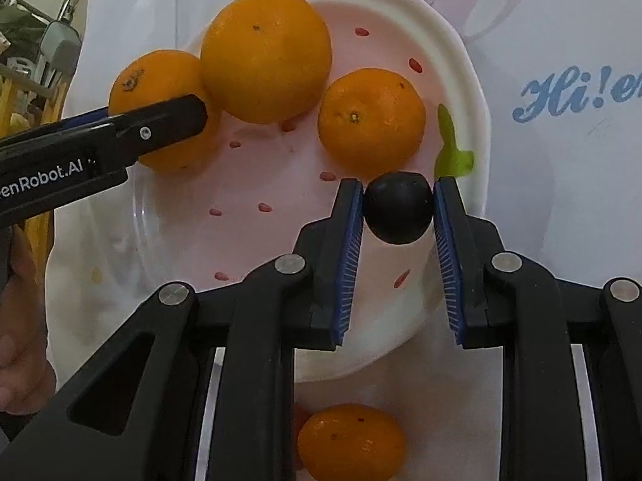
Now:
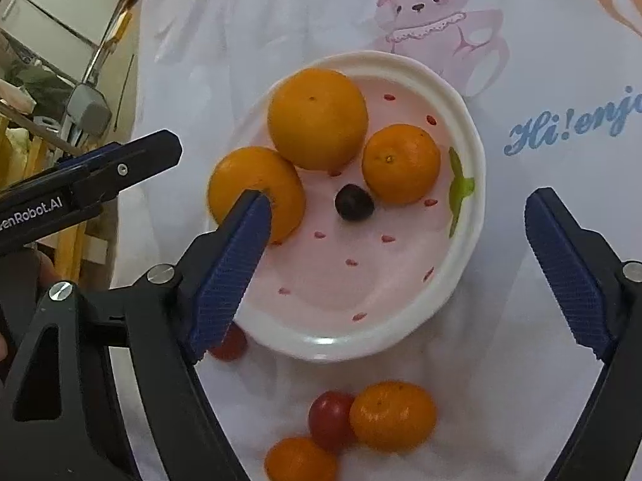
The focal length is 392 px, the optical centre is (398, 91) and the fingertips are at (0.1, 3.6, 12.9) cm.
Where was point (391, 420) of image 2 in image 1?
[348, 454]
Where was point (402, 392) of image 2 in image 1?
[364, 423]
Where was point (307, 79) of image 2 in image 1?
[255, 3]
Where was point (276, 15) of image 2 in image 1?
out of view
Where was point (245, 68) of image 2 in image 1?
out of view
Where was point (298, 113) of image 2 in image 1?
[237, 47]
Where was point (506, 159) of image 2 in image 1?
[517, 127]
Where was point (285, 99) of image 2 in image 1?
[223, 27]
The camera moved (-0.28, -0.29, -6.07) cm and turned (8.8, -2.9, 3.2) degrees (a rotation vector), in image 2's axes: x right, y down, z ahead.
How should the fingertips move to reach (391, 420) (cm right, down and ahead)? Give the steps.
Same point in image 1: (348, 454)
Lens distortion: too large to triangulate
Depth by eye ≈ 13.7 cm
Right of the camera ≈ -0.4 cm
Down from the camera ≈ 15.6 cm
From the fingertips = (right, down, depth) - fingertips = (-0.4, 15.6, 13.7) - (0.1, 3.6, 12.9) = (-0.5, 12.0, 0.8) cm
Between the fingers? no
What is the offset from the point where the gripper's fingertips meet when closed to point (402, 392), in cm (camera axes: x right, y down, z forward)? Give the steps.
Same point in image 1: (364, 423)
Lens distortion: too large to triangulate
Depth by eye ≈ 15.0 cm
Right of the camera ≈ 0.2 cm
Down from the camera ≈ 14.7 cm
From the fingertips = (right, down, depth) - fingertips = (0.2, 14.7, 15.0) - (0.1, 3.6, 12.9) = (0.1, 11.1, 2.1) cm
Between the fingers? no
